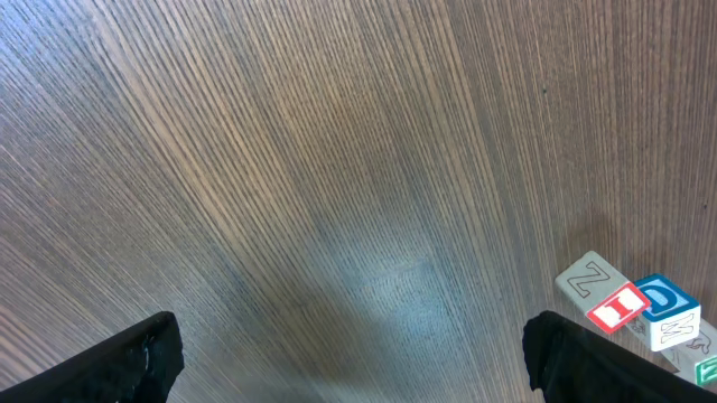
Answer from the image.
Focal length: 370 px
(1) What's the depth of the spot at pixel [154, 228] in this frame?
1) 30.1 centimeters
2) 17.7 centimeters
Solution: 2) 17.7 centimeters
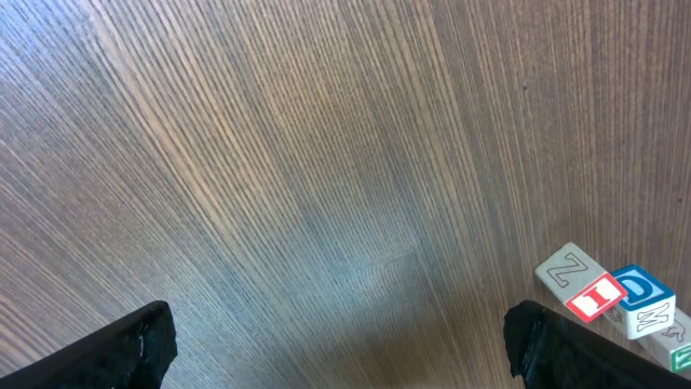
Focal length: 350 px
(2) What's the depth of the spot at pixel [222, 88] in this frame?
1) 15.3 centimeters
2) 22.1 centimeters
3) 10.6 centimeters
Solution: 1) 15.3 centimeters
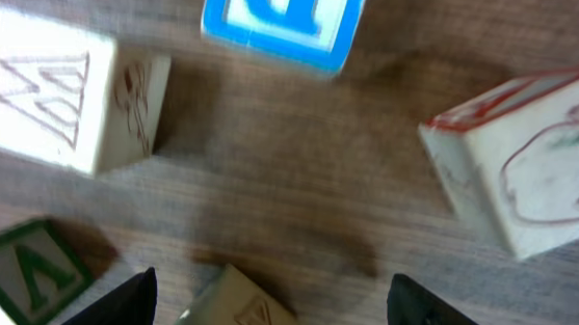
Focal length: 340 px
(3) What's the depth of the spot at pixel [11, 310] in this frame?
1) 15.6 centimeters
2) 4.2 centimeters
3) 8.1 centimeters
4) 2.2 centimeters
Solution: 3) 8.1 centimeters
